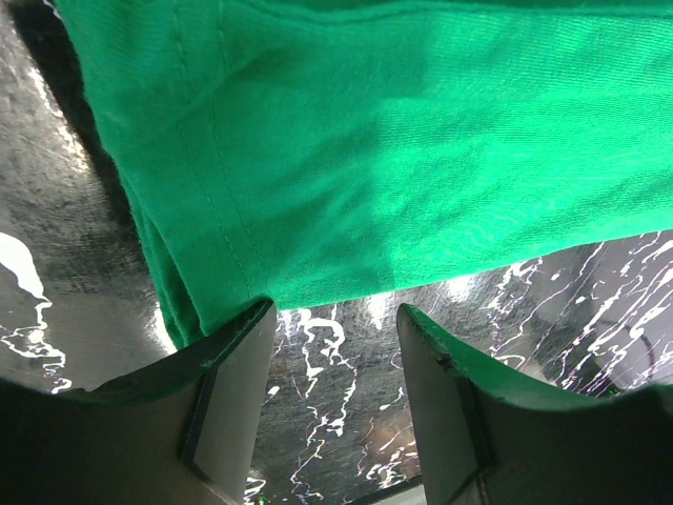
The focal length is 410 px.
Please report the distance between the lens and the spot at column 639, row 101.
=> 13.6 centimeters
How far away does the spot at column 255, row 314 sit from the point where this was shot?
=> 12.6 centimeters
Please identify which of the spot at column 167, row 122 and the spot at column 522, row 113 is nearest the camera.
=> the spot at column 167, row 122
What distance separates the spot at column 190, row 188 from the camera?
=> 9.9 centimeters
